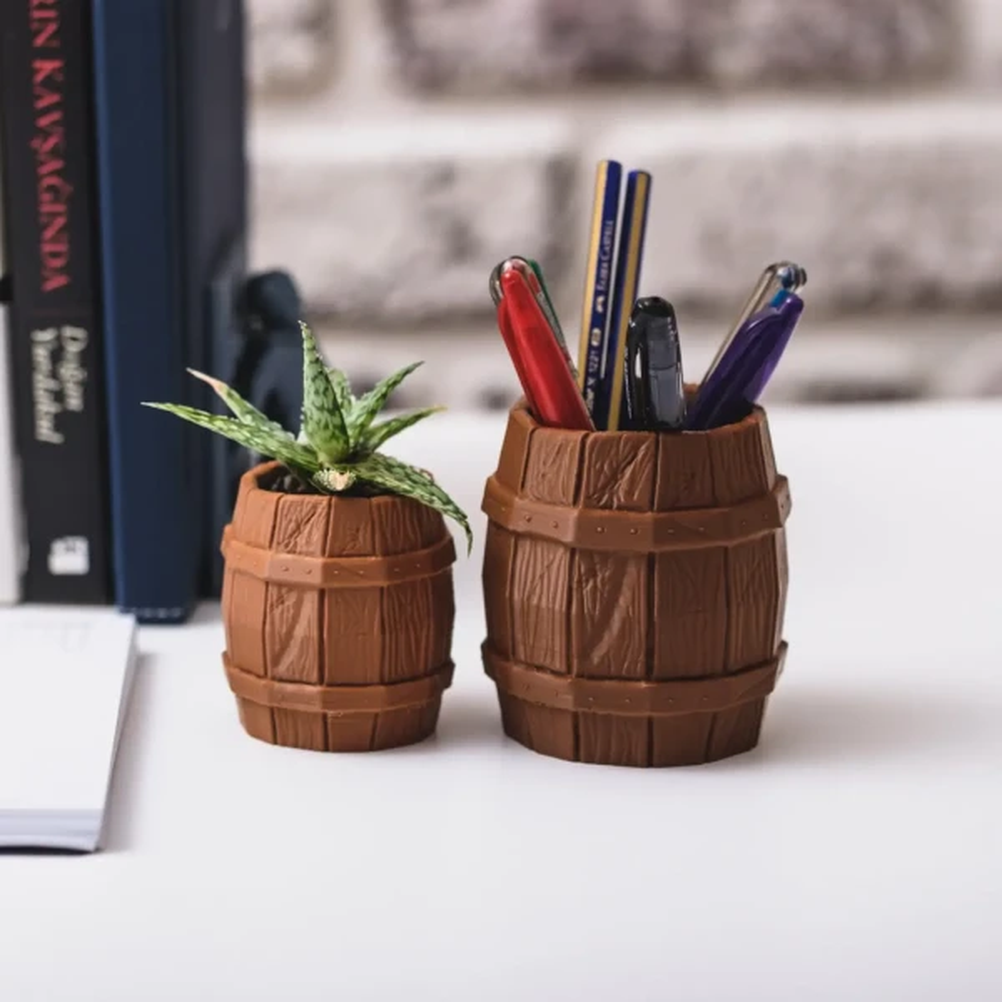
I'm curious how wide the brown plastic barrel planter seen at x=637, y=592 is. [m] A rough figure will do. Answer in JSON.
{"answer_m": 0.09}
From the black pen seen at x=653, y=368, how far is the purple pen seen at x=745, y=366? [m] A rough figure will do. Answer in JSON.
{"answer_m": 0.03}
